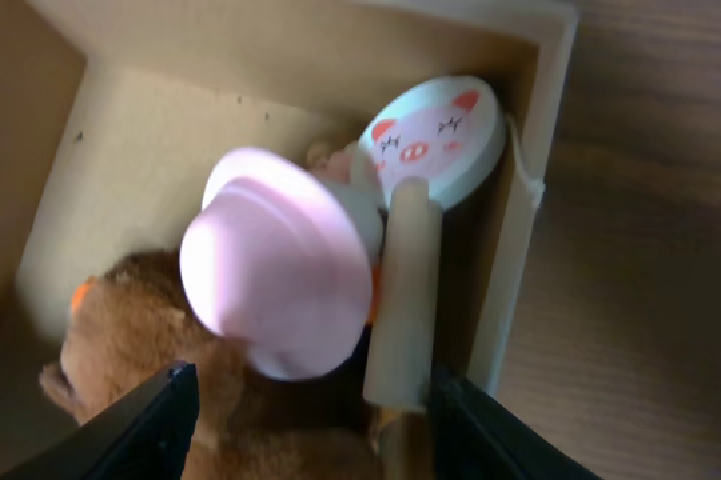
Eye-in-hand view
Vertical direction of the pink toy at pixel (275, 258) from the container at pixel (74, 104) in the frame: down
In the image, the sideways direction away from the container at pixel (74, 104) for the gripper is right.
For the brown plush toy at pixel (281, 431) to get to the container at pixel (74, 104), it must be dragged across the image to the left.
